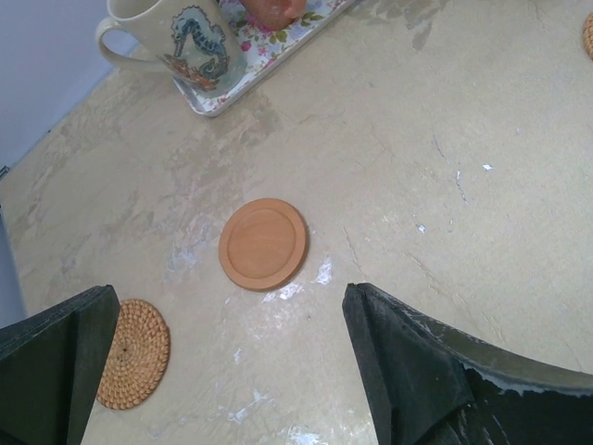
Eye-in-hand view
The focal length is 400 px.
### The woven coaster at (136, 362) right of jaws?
No

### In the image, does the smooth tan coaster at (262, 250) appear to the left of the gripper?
No

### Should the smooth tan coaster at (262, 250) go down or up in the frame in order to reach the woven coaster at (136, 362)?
Down

